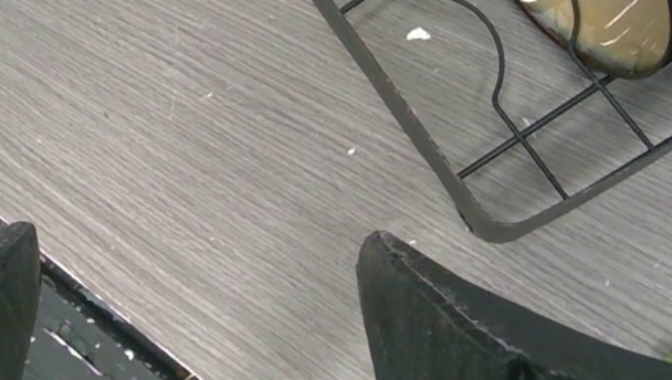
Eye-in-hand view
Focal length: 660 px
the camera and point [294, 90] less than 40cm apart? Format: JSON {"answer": true}
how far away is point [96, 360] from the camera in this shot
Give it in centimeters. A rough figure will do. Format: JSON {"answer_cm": 31}
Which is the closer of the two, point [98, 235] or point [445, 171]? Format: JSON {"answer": "point [445, 171]"}
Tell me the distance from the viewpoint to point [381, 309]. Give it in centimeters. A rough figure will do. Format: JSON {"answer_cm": 13}
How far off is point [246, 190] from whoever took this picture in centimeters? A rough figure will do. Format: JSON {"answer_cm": 32}
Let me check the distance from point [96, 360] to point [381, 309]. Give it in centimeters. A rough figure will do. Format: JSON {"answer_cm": 23}
